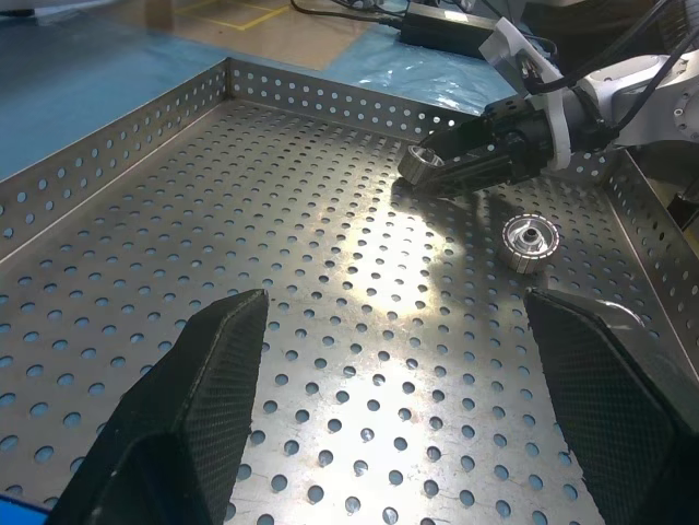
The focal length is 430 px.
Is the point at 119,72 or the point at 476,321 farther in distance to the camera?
the point at 119,72

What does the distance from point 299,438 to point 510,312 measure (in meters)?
0.150

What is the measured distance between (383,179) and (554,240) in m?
0.142

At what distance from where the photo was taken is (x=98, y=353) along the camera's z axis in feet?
0.635

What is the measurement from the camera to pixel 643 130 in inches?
11.77

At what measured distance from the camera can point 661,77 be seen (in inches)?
10.71

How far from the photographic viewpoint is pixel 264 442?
178 mm

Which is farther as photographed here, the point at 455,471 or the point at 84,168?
the point at 84,168

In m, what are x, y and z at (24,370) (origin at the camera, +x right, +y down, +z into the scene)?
(-0.142, 0.045, 0.182)

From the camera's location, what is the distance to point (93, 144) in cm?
27.7

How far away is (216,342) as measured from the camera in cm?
7.5

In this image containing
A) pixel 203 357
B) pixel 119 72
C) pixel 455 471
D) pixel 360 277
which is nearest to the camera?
pixel 203 357

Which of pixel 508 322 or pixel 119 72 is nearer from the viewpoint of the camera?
pixel 508 322

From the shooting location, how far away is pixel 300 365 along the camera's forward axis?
0.687 feet

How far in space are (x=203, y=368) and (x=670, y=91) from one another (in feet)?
1.121

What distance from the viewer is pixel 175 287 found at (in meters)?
0.231

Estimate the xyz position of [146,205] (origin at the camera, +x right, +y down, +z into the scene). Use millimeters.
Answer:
(-134, -40, 280)

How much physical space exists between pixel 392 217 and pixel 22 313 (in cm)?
23.0

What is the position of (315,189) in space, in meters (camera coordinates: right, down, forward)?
(-0.027, -0.059, 0.328)

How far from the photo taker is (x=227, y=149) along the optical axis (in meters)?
0.349

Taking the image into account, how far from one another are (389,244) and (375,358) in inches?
3.87

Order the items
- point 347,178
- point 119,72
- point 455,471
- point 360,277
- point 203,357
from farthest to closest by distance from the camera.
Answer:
1. point 119,72
2. point 347,178
3. point 360,277
4. point 455,471
5. point 203,357

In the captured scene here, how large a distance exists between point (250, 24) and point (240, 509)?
70.9 centimetres
